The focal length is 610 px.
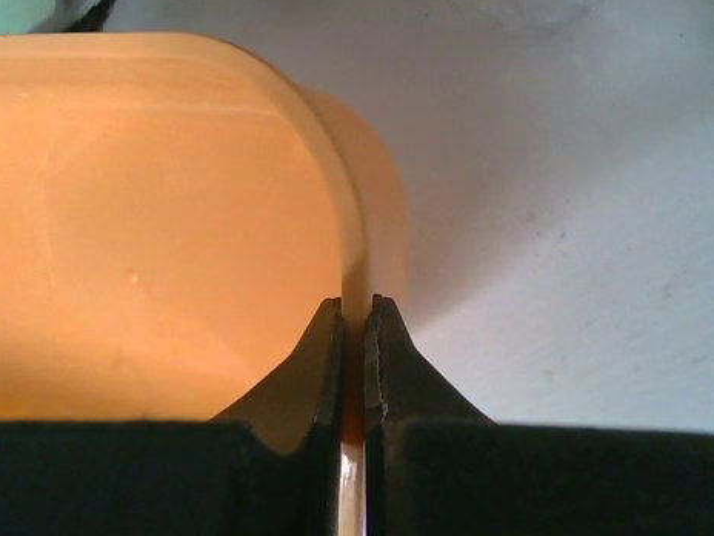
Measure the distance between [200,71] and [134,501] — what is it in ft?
0.565

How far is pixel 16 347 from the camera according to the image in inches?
9.91

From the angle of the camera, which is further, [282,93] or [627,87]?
[627,87]

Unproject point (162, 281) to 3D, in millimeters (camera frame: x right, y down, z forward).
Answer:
(-71, 5, 221)

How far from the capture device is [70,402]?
24.6 cm

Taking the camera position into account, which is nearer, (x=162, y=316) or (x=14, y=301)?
(x=162, y=316)

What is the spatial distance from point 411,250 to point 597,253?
80mm

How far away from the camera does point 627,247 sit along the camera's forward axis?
0.225 metres

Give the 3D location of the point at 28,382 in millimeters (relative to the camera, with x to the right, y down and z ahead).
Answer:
(-137, 48, 253)

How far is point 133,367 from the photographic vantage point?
0.766 feet

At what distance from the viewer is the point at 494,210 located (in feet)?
0.827

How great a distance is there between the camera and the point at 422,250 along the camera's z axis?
10.65 inches

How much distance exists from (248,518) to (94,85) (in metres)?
0.206

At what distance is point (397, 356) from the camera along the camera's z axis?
0.346ft

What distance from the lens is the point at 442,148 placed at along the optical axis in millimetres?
265

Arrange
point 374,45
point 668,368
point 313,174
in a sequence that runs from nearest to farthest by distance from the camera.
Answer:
point 313,174
point 668,368
point 374,45
